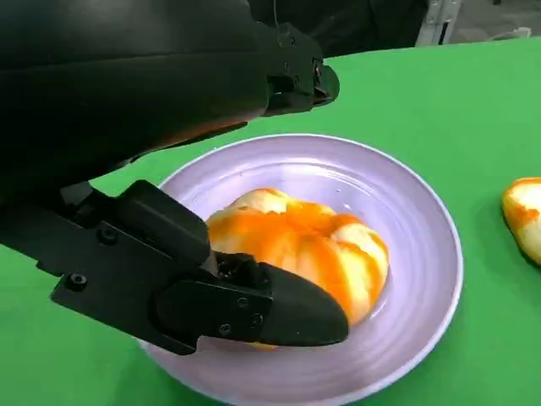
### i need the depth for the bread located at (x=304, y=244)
16.1 centimetres

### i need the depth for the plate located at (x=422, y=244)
20.1 centimetres

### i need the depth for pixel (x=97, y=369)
17.6 centimetres

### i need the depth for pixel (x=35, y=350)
18.5 centimetres

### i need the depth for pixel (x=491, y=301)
19.0 centimetres

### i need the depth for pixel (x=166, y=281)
8.8 centimetres

